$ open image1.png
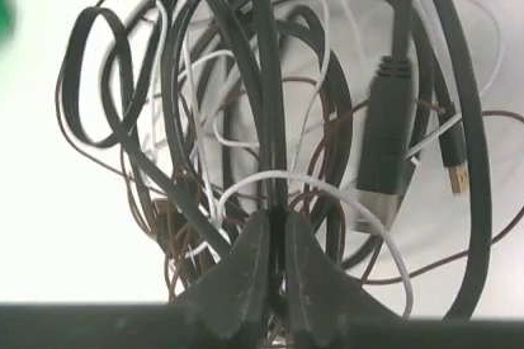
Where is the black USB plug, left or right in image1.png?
right
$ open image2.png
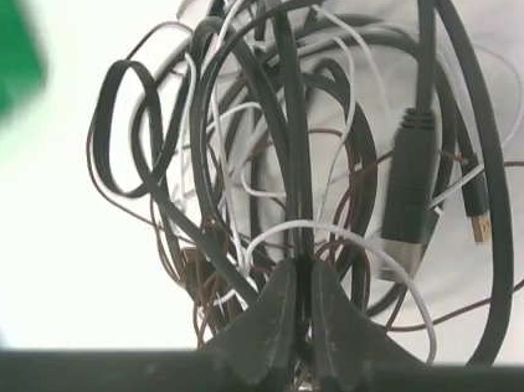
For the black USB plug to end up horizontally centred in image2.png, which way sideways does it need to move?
left
